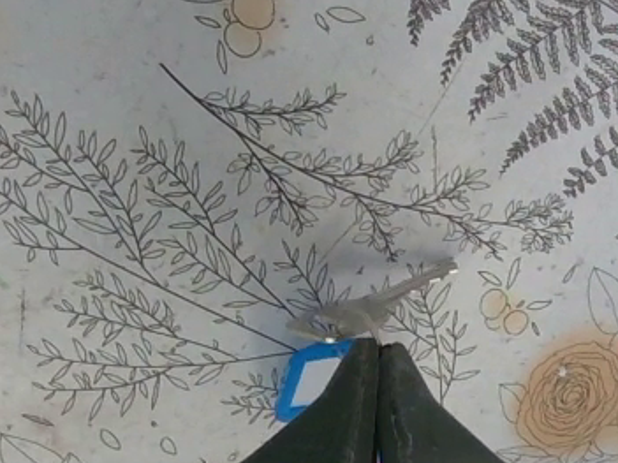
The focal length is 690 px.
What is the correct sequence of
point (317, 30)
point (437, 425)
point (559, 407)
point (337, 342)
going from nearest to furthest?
1. point (437, 425)
2. point (317, 30)
3. point (337, 342)
4. point (559, 407)

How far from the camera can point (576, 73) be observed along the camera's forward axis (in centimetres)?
18.4

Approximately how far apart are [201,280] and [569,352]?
4.57 inches

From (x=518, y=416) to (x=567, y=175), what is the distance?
0.079 meters

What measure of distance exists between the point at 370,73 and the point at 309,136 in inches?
0.87

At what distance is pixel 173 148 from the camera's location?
0.170 metres

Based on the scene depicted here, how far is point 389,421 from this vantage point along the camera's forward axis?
0.317 feet

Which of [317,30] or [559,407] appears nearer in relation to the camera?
[317,30]

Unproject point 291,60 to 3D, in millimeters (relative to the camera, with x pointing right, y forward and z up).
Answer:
(-4, 170, 41)

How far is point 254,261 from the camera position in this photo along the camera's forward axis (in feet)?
0.597

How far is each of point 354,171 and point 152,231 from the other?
5.3 centimetres

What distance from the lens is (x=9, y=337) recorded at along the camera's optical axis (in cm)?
17.6

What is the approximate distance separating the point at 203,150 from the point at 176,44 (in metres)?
0.025

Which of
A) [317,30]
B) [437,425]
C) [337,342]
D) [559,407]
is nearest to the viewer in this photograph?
[437,425]

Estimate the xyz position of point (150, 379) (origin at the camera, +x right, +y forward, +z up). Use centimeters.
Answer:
(-4.2, 18.6, -3.9)

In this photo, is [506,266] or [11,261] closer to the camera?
[11,261]

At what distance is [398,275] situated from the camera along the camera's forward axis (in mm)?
191

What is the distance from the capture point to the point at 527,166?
7.44 inches

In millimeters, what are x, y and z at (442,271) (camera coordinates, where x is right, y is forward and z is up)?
(38, 191, -11)

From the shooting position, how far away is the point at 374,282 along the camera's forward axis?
0.190 metres

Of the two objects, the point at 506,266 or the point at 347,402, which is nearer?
the point at 347,402

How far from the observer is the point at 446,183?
18.6 centimetres
